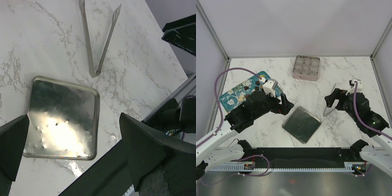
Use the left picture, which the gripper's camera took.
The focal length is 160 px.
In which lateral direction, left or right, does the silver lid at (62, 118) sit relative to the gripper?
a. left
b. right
a.
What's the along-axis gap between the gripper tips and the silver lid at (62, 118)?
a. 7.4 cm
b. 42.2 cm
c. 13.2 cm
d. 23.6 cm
c.
